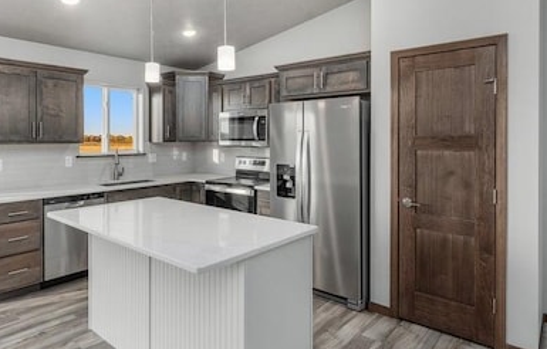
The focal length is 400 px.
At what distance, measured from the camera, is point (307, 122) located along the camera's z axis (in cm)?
363

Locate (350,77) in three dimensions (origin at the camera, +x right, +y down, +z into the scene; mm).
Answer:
(660, -872, 3572)

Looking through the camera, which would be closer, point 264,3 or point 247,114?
point 264,3

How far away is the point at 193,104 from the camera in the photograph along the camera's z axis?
16.3 ft

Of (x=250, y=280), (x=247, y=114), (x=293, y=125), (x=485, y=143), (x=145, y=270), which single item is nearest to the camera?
(x=250, y=280)

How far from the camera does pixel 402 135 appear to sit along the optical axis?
319cm

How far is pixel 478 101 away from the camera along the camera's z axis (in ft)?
9.43

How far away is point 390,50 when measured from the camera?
3210 mm

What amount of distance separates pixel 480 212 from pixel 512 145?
1.60ft

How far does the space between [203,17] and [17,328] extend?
319 centimetres

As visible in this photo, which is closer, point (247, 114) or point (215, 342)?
point (215, 342)

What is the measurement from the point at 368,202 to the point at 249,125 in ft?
5.86

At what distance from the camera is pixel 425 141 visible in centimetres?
309

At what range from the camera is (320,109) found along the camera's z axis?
3535 millimetres

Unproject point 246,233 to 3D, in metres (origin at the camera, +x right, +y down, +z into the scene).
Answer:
(-0.16, 0.31, 2.18)

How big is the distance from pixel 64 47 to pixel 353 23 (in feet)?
10.2

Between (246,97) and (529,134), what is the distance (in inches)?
113

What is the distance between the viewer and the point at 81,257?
3.84m

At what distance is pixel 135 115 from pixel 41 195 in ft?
6.00

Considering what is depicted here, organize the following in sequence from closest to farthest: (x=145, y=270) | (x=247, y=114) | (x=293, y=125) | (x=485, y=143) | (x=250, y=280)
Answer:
1. (x=250, y=280)
2. (x=145, y=270)
3. (x=485, y=143)
4. (x=293, y=125)
5. (x=247, y=114)

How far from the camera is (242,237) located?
2.08 meters

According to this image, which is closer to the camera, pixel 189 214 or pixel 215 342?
pixel 215 342

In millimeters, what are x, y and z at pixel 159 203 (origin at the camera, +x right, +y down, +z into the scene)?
(-892, 220, 3043)
